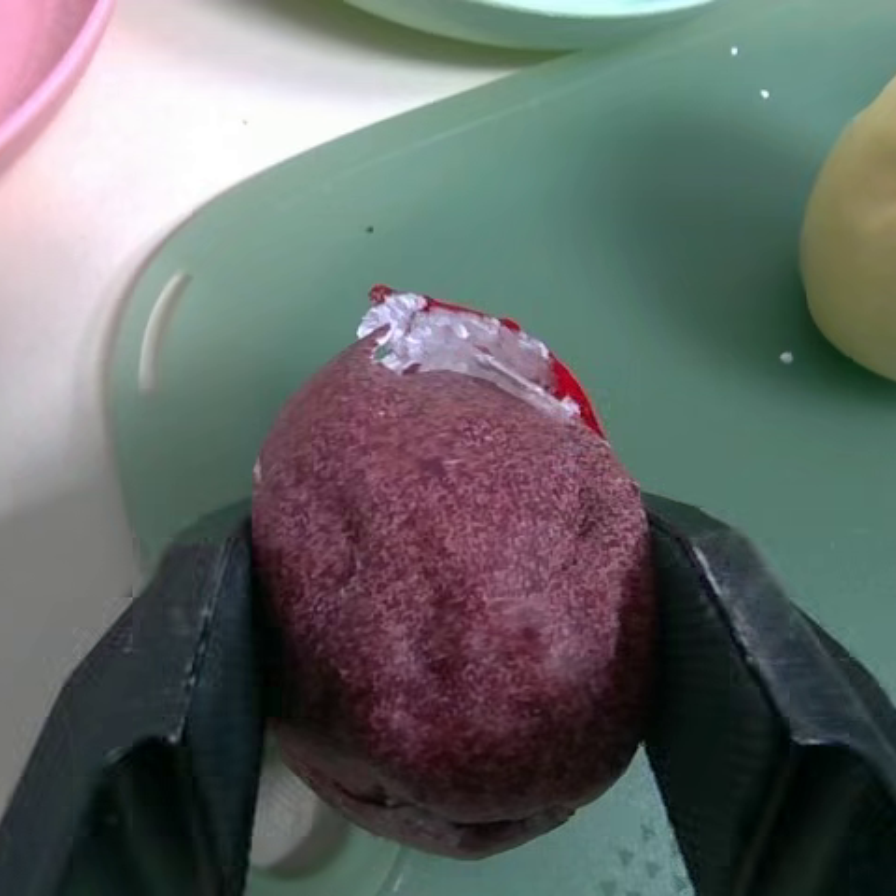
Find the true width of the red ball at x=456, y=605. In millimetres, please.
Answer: 41 mm
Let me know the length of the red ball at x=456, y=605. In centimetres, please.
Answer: 6.6 cm
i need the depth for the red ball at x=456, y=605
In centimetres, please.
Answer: 6.9 cm
